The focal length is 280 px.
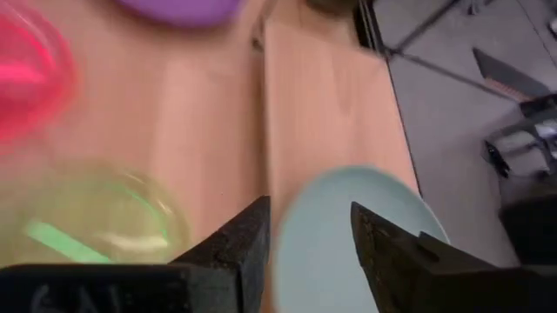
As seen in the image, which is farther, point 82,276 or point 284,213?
point 284,213

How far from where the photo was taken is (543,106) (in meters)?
2.464

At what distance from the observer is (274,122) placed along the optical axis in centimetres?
28.3

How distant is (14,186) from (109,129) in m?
0.079

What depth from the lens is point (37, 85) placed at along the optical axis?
24.4 centimetres

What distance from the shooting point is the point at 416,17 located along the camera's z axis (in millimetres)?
2368

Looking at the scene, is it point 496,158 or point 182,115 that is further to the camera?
point 496,158

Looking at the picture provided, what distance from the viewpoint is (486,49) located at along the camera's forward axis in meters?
2.697

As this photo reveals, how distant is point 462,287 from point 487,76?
3.088 metres

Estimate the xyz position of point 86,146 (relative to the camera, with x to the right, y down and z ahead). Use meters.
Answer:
(-0.167, -0.010, 0.243)

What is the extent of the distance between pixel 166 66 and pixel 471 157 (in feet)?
7.108

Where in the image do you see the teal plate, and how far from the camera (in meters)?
(365, 188), 0.276 meters

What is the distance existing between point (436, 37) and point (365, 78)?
8.265 feet

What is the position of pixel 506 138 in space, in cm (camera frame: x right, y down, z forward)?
(180.9, -15.6, 222.8)

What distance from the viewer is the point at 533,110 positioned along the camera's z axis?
245.9cm

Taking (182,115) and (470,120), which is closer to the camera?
(182,115)

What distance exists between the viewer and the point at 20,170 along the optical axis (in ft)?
0.710

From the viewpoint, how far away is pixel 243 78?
344mm
